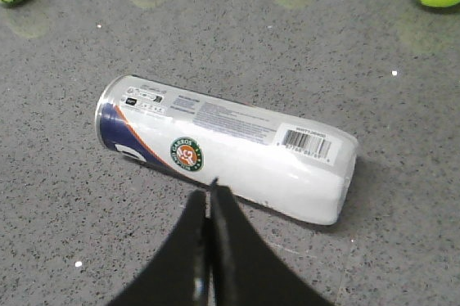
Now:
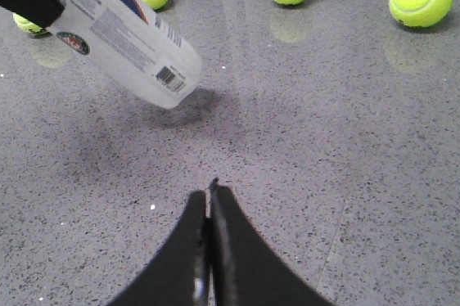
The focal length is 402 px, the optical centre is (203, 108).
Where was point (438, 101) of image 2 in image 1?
[455, 110]
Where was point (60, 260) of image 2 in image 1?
[56, 304]
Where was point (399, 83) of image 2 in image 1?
[414, 85]
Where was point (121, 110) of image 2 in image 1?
hidden
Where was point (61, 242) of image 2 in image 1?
[56, 282]
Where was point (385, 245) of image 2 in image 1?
[393, 297]
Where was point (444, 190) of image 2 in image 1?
[456, 230]
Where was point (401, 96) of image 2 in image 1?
[415, 103]
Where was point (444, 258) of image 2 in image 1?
out of view
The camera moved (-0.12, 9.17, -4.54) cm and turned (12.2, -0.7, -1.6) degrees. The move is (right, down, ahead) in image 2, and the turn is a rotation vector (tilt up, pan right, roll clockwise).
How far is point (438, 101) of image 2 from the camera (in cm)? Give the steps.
Same point in image 1: (455, 110)
Lens distortion: small
Without the rotation = (455, 110) rotated by (-12.2, 0.7, 1.6) degrees = (467, 205)
Disparity in y = 205 - 101 = 104 px
Pixels from centre = 205 - 108 = 97 px
Depth = (focal length * move down - pixels from centre * move ahead) / disparity = (402 * 9.17 - 97 * (-4.54)) / 104 = (3686.34 - (-440.38)) / 104 = 4126.72 / 104 = 39.7 cm
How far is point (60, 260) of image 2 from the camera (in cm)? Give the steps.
Same point in image 1: (56, 304)
Lens distortion: small
Without the rotation = (56, 304) rotated by (-12.2, 0.7, 1.6) degrees = (34, 418)
Disparity in y = 418 - 260 = 158 px
Pixels from centre = 418 - 108 = 310 px
Depth = (focal length * move down - pixels from centre * move ahead) / disparity = (402 * 9.17 - 310 * (-4.54)) / 158 = (3686.34 - (-1407.4)) / 158 = 5093.74 / 158 = 32.2 cm
